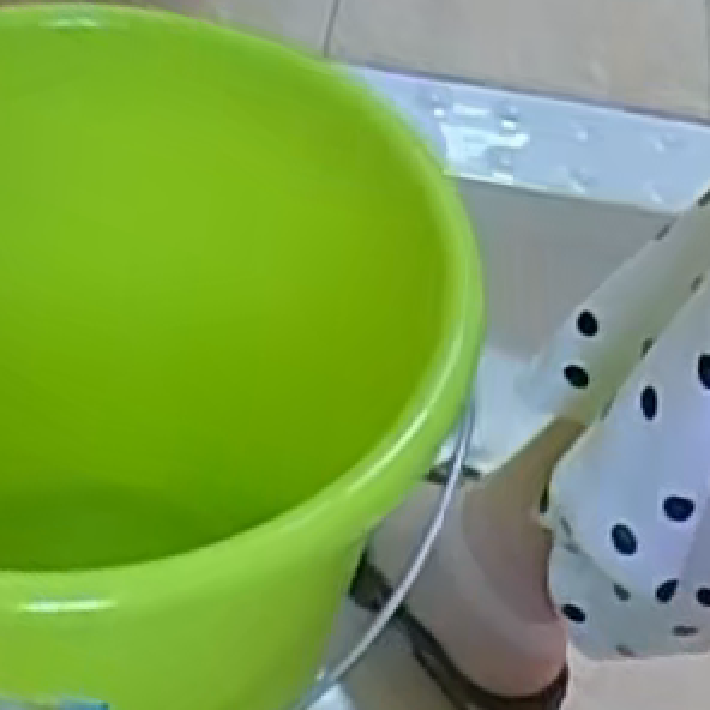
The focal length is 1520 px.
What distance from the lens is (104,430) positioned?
0.748 metres

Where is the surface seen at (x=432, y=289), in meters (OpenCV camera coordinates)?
(0.031, -0.027, 0.618)

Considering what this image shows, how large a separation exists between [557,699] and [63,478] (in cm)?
27.1

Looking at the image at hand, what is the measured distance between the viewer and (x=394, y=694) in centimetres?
78.9

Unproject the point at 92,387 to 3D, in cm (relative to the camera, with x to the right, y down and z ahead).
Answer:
(-12.7, 1.6, 73.2)

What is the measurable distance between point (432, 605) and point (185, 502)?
0.134 meters

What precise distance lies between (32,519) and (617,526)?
0.329 m

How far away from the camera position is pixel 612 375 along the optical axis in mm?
631

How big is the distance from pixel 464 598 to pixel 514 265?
38.4cm

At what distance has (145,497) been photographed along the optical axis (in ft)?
2.544

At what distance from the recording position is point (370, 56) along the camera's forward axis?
44.93 inches

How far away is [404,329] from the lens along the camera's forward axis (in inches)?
25.17

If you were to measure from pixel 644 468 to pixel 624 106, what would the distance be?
64.1 cm

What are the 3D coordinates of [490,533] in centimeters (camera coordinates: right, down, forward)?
(6.5, 8.5, 74.8)

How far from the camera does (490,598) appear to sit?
76.5cm

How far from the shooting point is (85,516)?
779mm

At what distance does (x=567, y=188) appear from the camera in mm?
1118

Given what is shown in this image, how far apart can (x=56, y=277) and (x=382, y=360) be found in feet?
0.521
